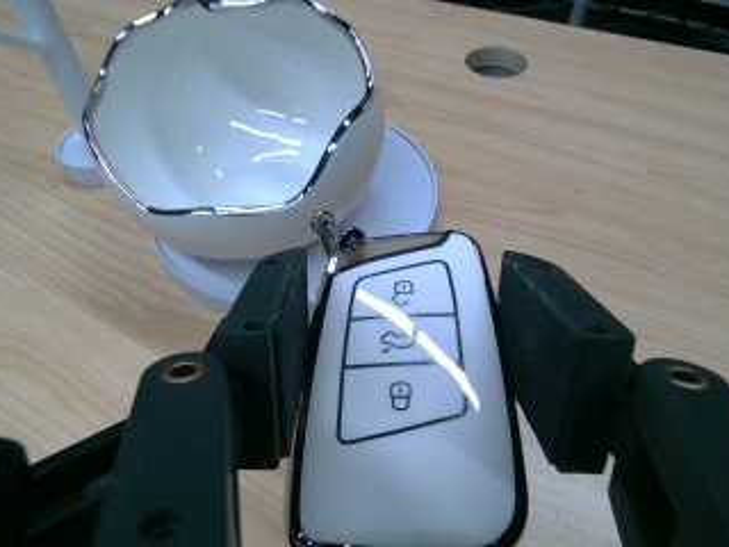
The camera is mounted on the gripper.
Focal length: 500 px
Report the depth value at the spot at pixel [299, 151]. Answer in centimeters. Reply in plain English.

The spot at pixel [299, 151] lies at roughly 26.8 cm from the camera.

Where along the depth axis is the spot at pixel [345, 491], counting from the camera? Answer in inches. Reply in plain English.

The spot at pixel [345, 491] has a depth from the camera of 2.7 in.

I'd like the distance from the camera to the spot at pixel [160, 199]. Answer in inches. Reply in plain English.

The spot at pixel [160, 199] appears at a camera distance of 9.8 in.

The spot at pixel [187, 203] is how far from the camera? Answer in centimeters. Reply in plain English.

The distance from the camera to the spot at pixel [187, 203] is 26.0 cm.

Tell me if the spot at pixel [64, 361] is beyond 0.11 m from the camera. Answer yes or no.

yes

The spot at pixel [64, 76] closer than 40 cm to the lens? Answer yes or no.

yes

